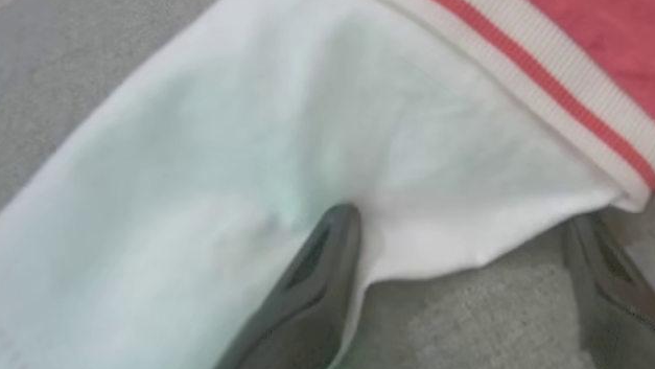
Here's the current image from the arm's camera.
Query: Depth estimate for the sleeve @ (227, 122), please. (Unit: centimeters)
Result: ~11 cm
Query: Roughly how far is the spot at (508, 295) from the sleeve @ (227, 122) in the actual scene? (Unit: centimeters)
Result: ~6 cm
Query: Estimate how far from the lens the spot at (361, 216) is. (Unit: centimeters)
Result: ~10 cm
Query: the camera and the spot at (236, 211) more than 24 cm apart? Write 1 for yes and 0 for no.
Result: 0
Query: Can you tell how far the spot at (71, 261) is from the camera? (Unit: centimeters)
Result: ~11 cm
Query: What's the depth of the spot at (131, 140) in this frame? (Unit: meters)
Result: ~0.11 m
